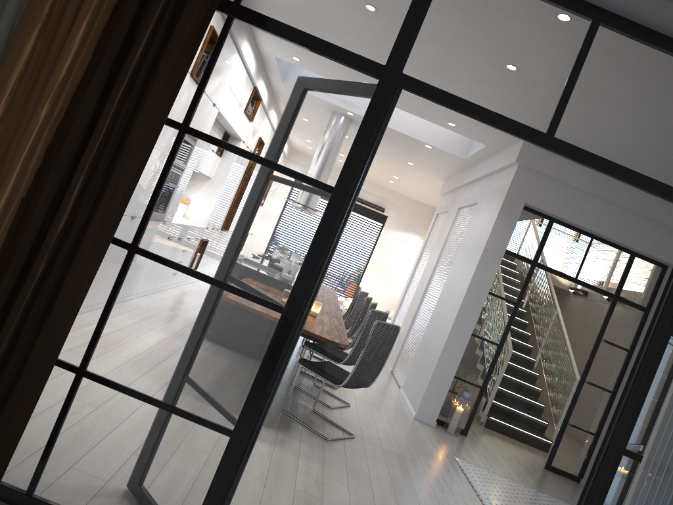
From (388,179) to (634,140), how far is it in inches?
433

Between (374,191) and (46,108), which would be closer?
(46,108)

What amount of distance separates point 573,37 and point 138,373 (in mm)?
2183

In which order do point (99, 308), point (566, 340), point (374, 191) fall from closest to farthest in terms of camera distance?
point (99, 308)
point (566, 340)
point (374, 191)

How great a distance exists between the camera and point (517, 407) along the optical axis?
8164 millimetres

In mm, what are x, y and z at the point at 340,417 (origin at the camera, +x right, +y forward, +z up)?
(39, 5341, -1649)

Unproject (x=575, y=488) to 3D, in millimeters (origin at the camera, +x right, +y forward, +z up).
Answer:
(2597, 6333, -2734)

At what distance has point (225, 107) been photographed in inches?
90.8

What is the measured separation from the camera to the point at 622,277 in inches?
265

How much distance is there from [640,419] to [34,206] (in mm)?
2405

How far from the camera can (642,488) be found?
204cm

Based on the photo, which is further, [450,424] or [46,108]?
[450,424]

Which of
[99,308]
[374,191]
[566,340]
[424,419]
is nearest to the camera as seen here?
[99,308]

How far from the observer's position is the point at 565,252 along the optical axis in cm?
673

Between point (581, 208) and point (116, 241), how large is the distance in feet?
18.4

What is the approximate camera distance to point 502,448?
22.3 ft

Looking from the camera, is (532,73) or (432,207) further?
(432,207)

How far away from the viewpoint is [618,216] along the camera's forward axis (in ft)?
21.5

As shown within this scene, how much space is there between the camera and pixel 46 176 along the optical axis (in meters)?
1.97

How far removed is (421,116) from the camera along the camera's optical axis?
7.26 m

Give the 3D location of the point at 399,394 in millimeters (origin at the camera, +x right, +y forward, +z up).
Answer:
(812, 7456, -2016)

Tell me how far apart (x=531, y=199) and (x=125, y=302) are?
17.2 ft

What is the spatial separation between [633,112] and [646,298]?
515 cm
